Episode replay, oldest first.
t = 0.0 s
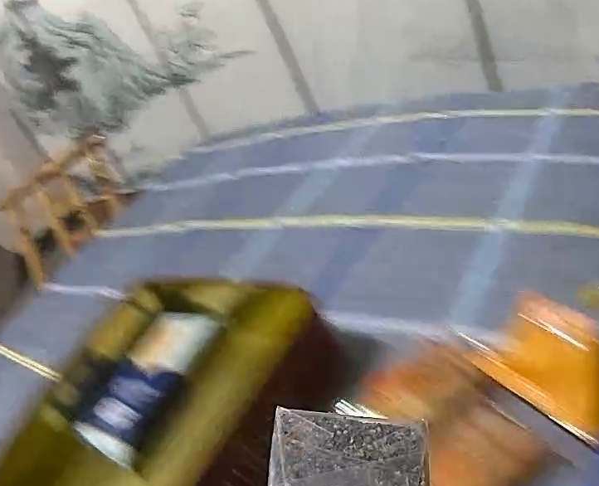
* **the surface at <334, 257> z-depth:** 0.4m
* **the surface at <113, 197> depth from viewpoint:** 1.4m
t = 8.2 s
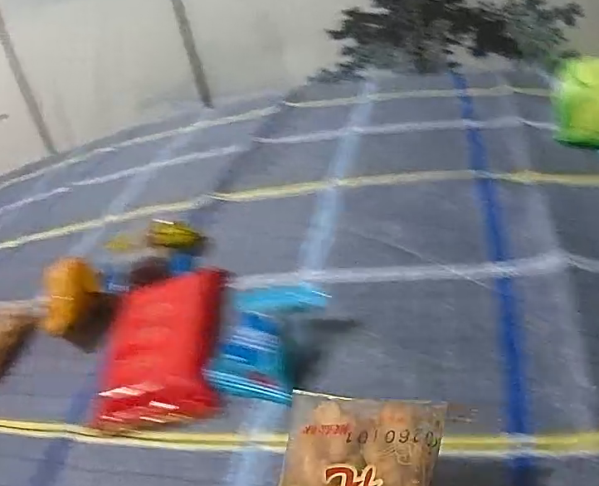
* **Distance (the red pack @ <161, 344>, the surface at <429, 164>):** 0.2m
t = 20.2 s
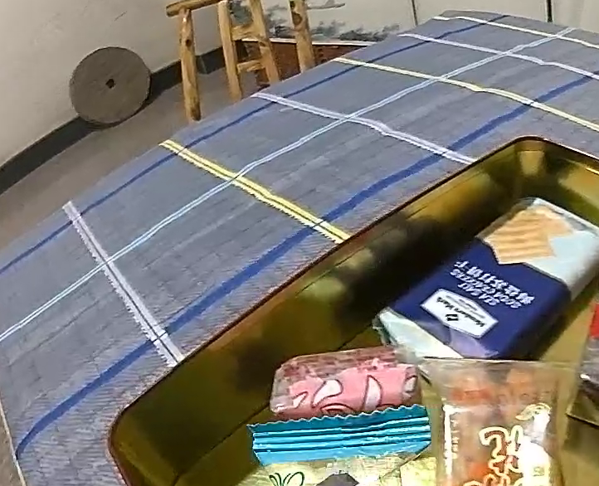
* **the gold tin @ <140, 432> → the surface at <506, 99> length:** 0.4m
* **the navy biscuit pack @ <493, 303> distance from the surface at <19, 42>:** 3.0m
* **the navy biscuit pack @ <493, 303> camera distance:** 0.2m
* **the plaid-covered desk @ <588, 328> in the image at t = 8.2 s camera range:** 0.2m
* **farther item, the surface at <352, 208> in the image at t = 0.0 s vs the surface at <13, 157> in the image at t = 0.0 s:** The surface at <13, 157> in the image at t = 0.0 s
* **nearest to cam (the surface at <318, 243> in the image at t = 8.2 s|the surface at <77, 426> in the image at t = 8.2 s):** The surface at <77, 426> in the image at t = 8.2 s
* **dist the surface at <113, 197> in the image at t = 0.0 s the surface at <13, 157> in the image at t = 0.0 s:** 2.1m
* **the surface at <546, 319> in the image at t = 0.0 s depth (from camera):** 0.2m
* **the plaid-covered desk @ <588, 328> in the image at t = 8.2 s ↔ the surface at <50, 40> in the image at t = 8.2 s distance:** 1.3m
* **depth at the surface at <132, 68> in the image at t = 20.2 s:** 2.8m
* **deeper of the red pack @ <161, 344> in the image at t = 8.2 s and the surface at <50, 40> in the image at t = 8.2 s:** The surface at <50, 40> in the image at t = 8.2 s
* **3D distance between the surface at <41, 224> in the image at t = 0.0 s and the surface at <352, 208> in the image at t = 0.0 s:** 3.2m
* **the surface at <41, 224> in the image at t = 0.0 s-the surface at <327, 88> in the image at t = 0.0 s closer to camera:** The surface at <327, 88> in the image at t = 0.0 s
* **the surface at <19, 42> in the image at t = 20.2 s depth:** 2.4m
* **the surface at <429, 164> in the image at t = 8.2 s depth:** 0.4m
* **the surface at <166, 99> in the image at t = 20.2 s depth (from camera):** 3.0m
